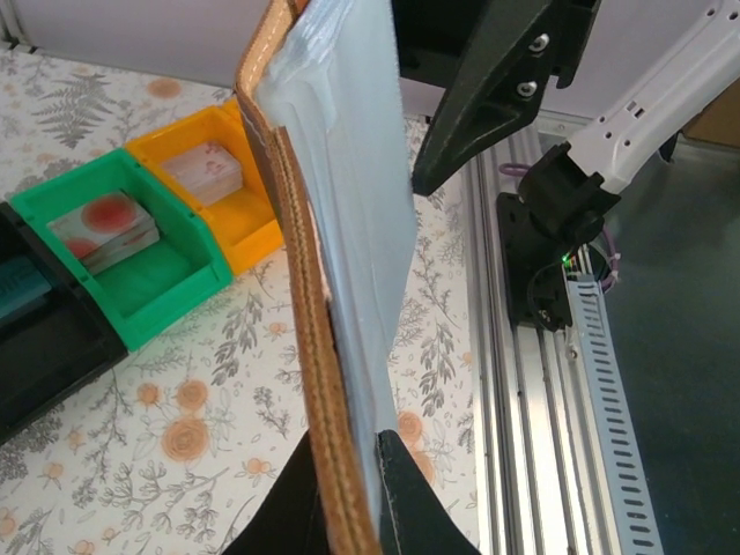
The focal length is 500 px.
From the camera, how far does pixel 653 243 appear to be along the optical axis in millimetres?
677

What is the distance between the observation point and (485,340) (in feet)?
1.798

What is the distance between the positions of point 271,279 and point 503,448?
0.291 m

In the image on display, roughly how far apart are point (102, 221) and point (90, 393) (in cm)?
17.5

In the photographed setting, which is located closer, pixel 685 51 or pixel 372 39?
pixel 372 39

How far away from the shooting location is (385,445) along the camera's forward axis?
0.081 m

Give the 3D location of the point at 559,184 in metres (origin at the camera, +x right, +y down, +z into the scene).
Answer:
(0.187, -0.092, 0.504)

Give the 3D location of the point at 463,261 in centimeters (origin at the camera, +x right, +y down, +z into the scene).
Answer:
(11.0, -1.9, 60.6)

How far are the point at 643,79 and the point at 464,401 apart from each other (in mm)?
341

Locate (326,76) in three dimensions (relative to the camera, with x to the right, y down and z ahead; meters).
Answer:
(-0.008, -0.035, 0.088)

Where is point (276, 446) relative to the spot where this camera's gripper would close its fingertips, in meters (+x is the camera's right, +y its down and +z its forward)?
(-0.080, 0.117, 0.347)

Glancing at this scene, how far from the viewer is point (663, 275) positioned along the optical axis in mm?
646

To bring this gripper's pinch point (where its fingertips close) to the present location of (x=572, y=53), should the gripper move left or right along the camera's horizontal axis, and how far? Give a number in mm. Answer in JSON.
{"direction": "right", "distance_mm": 84}

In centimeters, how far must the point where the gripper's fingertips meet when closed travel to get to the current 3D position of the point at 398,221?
6.9

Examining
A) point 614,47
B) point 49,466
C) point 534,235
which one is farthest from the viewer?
point 614,47

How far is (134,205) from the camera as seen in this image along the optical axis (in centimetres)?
51.8

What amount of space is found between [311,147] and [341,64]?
24 millimetres

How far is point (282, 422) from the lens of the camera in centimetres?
45.6

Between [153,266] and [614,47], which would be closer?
[153,266]

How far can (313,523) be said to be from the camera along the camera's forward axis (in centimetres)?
6.0

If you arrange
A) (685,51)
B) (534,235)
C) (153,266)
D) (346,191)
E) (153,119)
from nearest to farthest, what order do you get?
(346,191) < (685,51) < (153,266) < (534,235) < (153,119)

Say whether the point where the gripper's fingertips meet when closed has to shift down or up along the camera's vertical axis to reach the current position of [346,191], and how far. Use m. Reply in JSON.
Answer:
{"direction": "up", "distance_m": 0.051}

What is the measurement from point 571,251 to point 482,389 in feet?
0.643

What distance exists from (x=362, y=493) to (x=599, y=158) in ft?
1.605

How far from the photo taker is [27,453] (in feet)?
1.310

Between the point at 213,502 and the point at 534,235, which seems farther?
the point at 534,235

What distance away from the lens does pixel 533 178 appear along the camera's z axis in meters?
0.523
